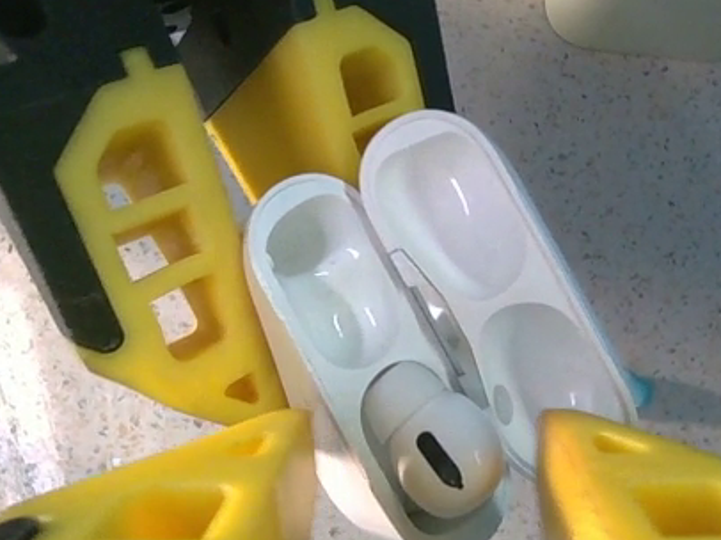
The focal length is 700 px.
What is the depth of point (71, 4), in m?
0.086
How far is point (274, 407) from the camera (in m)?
0.105
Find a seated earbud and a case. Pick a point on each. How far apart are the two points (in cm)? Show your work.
Seated earbud: pixel (432, 455), depth ≈ 9.2 cm
Case: pixel (327, 288), depth ≈ 10.6 cm
Difference in the image plane ≈ 2.6 cm
Depth difference = 10.6 - 9.2 = 1.4 cm
Total distance = √(difference in the image plane² + depth difference²) = √(2.6² + 1.4²) = 3.0 cm
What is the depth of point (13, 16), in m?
0.086
